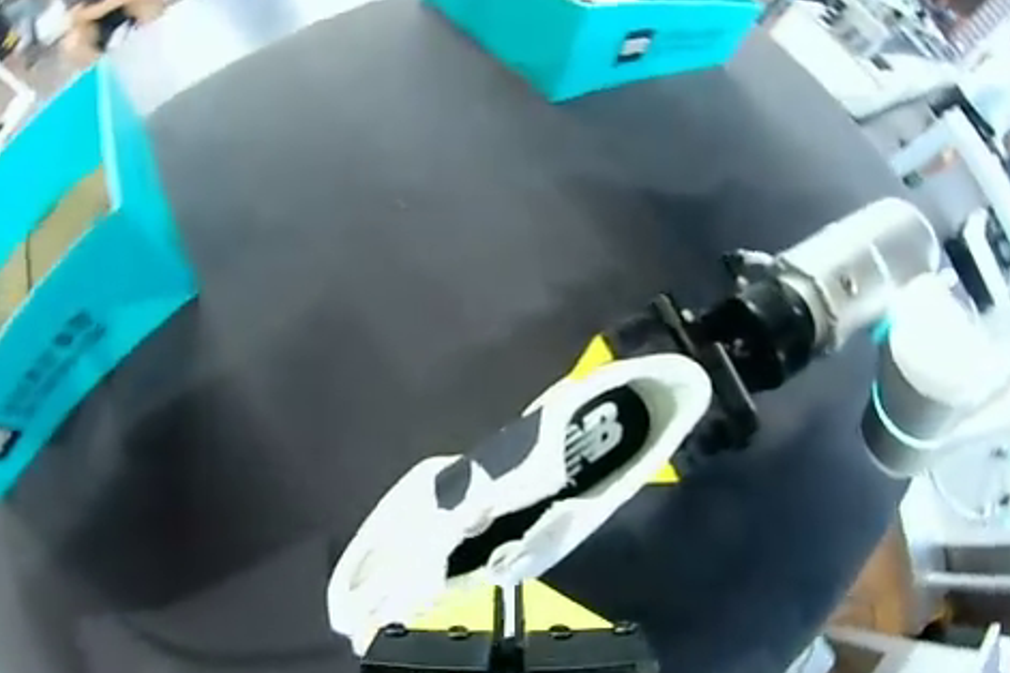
Input: Looking at the picture, what's the actual width of the shoe?
Output: about 0.086 m
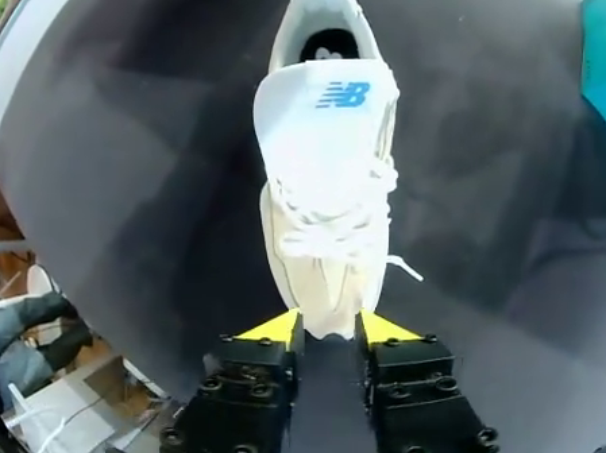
Input: Looking at the picture, what's the actual width of the white tongue?
Output: about 0.064 m
